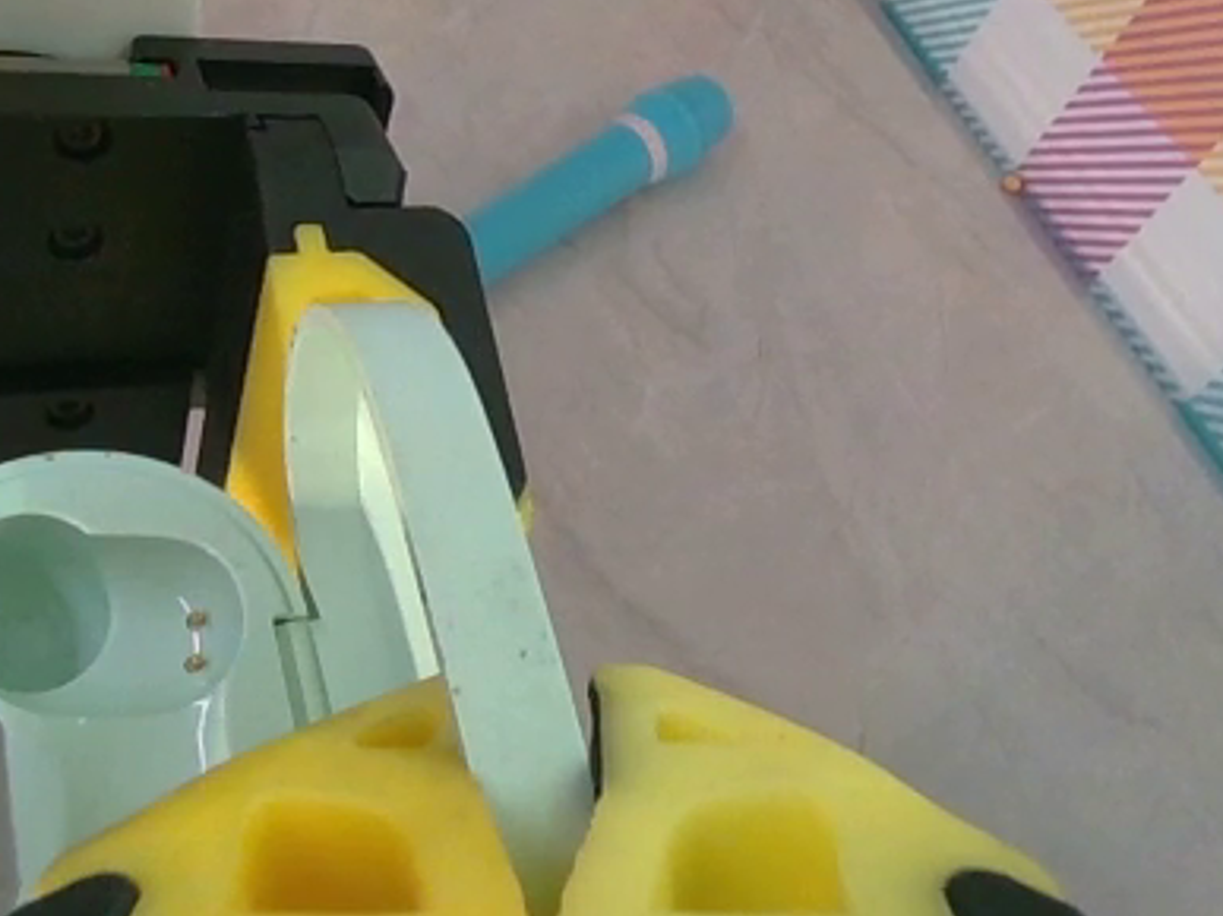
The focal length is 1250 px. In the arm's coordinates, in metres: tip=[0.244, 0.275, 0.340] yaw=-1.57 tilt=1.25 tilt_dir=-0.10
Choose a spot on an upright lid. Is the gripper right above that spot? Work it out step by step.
Upright lid: at (440, 529)
Where the gripper would land: (539, 743)
Gap right in the image ≈ -0.011 m
Gap up in the image ≈ 0.006 m
Image right, in the arm's axes = (cos(yaw), sin(yaw)) = (cos(-1.57), sin(-1.57)) = (0.001, -1.000)
Image up, in the arm's axes = (-sin(yaw), cos(yaw)) = (1.000, 0.001)
Move = gap right × image right + gap up × image up = -0.011 × (0.001, -1.000) + 0.006 × (1.000, 0.001) = (0.006, 0.011) m
Target = tip + move = (0.244, 0.275) + (0.006, 0.011) = (0.250, 0.286) m
Distance to move = √(0.006² + 0.011²) = 0.013 m
Lined up (within 0.02 m)? 0.013 < 0.02, so yes
